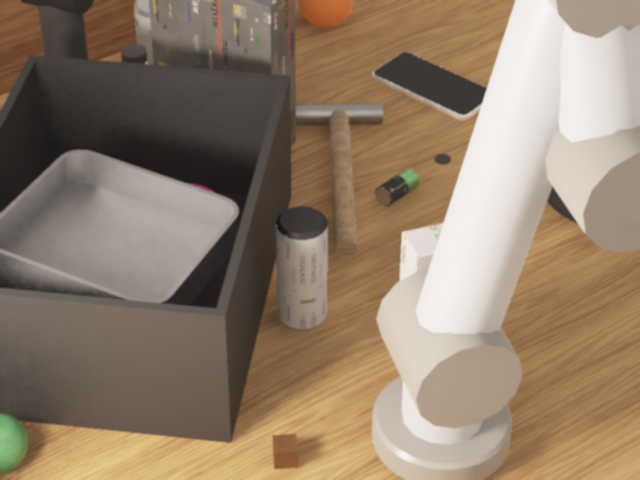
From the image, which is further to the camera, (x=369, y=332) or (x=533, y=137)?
(x=369, y=332)

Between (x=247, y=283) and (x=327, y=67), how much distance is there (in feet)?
1.897

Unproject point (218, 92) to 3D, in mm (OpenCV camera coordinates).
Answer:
(-114, -166, 1710)

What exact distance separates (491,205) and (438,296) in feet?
0.377

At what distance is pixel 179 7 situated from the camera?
5.801 feet

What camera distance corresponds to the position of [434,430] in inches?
56.77

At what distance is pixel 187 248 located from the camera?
1.581m

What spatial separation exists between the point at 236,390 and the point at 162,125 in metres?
0.388

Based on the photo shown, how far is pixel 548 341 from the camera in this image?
63.47 inches

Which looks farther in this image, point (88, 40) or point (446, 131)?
point (88, 40)

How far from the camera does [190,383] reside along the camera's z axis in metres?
1.452

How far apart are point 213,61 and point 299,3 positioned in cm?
31.7

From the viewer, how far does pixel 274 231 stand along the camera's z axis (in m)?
1.679

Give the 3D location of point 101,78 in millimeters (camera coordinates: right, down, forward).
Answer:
(-248, -183, 1719)

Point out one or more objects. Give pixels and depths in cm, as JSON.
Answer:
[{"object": "can", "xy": [301, 267], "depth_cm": 156.2}, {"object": "phone", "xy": [432, 85], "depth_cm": 196.8}]

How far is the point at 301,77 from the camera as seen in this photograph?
1996 mm

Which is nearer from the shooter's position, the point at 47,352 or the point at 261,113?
the point at 47,352

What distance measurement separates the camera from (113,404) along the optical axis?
58.49 inches
